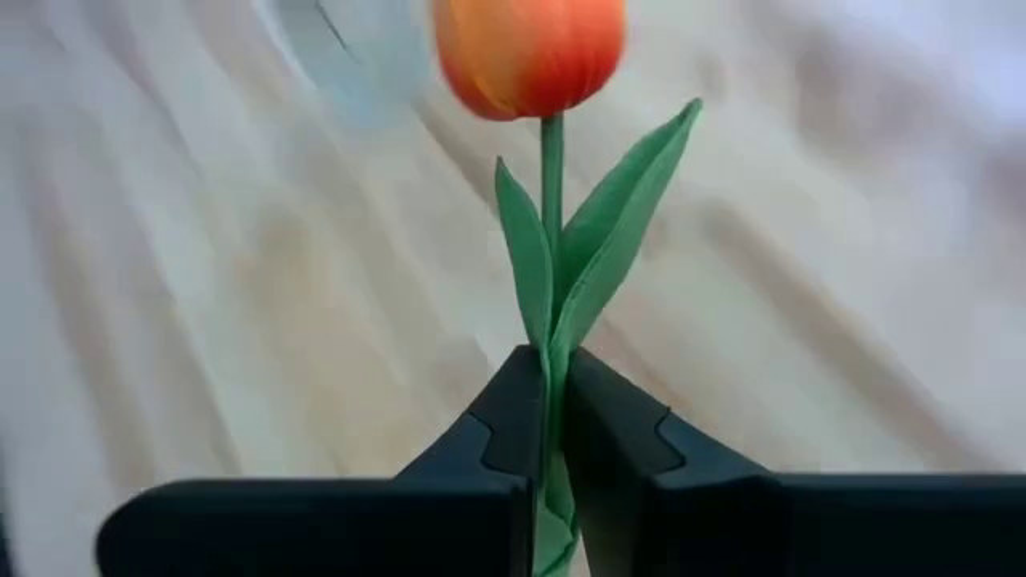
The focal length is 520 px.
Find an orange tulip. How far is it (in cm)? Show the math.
Location: (529, 52)
Endpoints: (441, 60), (618, 60)
Size in pixels = 618 - 441 = 177 px
Physical size ~ 3.0 cm
Depth = focal length * physical size / size in pixels = 520 * 3.0 / 177 = 8.8 cm
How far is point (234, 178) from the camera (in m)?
0.31
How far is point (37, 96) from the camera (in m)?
0.38
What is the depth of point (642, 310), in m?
0.23
